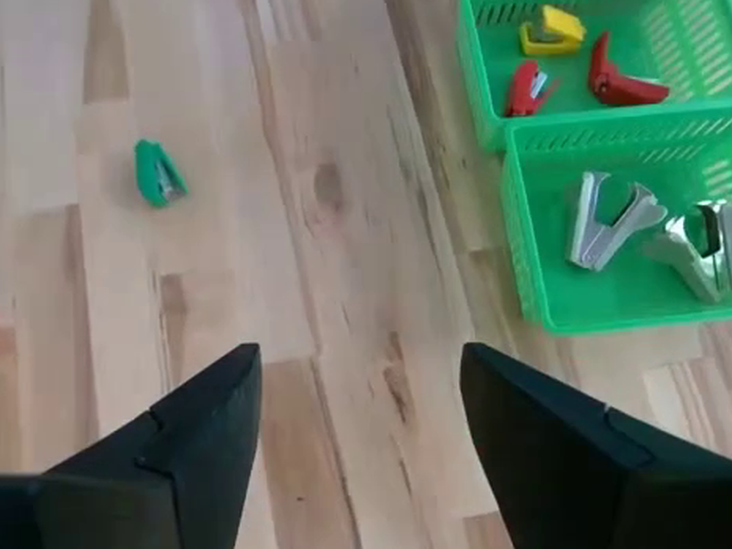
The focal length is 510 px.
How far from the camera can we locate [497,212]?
32.4 centimetres

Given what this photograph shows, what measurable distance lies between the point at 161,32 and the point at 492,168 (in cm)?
24.1

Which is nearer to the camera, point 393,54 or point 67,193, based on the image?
point 67,193

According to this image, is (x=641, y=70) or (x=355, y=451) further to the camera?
(x=641, y=70)

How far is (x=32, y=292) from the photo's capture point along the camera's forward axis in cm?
29.0

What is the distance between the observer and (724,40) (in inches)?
12.07

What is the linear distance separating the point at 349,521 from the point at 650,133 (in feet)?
0.89

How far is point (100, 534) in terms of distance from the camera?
41 mm

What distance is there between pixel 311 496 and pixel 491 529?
98 millimetres

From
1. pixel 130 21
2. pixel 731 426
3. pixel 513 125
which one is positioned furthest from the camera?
pixel 130 21

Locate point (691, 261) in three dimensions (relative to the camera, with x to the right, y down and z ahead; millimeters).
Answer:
(182, -8, 301)

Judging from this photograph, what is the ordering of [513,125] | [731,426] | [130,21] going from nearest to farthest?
1. [513,125]
2. [731,426]
3. [130,21]

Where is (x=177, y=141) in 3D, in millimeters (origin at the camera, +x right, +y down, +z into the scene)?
(-122, -86, 320)

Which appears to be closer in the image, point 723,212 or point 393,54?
point 723,212

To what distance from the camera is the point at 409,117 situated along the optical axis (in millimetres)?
335

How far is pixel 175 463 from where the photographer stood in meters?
0.06

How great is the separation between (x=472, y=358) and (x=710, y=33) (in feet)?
1.05

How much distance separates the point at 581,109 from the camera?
34.2cm

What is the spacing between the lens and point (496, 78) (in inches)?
13.49

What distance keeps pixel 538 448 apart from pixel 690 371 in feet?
0.92

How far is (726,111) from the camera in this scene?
11.28 inches

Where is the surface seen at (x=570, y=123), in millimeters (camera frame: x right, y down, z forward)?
(106, -79, 275)

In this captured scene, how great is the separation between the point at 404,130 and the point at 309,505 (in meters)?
0.23
